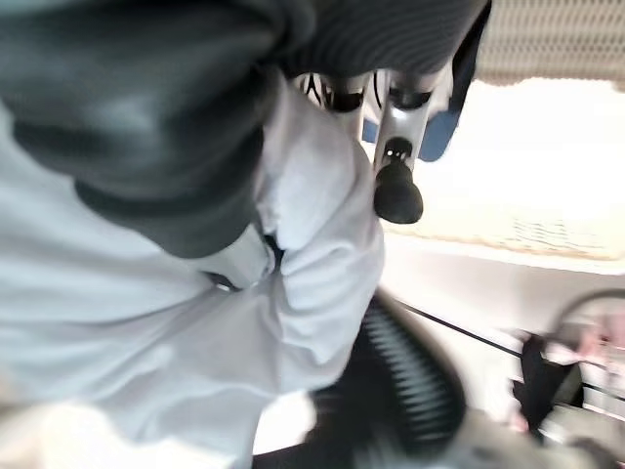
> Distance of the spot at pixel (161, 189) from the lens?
~6.3cm
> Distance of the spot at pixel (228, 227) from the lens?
~8.0cm
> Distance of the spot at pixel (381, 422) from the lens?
~16.2cm
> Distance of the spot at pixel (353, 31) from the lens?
~6.4cm
